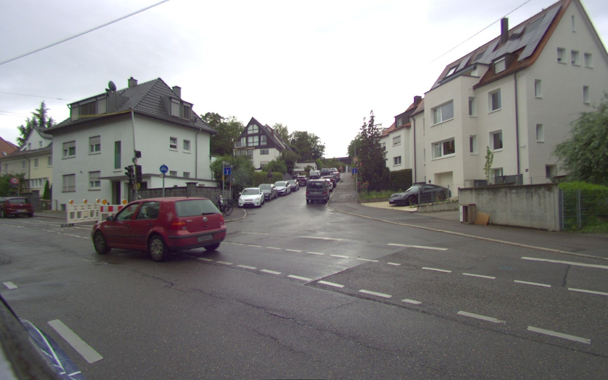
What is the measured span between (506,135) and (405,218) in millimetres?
13237

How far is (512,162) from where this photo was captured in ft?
73.4

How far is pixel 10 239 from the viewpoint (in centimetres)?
1129

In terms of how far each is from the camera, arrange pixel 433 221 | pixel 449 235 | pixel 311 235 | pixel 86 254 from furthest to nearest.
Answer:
pixel 433 221, pixel 311 235, pixel 449 235, pixel 86 254

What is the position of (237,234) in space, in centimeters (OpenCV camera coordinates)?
(-133, 95, 683)

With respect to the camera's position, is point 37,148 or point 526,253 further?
point 37,148

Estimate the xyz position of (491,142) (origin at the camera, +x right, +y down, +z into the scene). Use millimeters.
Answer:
(14708, -3476, 24218)

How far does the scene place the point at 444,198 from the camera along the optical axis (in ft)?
71.2

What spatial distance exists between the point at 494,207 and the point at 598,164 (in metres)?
4.01

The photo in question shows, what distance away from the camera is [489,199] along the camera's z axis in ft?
41.5

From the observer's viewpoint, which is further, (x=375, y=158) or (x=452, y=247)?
(x=375, y=158)

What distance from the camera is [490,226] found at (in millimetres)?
11956

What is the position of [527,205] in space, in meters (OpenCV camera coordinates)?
(7.99, 0.56, 11.08)

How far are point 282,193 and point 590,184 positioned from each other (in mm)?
27309

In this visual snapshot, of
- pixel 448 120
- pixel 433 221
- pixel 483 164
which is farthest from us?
pixel 448 120

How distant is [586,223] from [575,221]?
6.20 feet

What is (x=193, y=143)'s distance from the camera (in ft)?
96.7

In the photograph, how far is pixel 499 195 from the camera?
39.9 feet

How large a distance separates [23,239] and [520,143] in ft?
90.5

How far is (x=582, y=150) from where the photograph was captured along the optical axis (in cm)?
1229

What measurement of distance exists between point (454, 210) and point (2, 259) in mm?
19111

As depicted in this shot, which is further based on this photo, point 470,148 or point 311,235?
point 470,148

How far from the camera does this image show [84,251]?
884cm
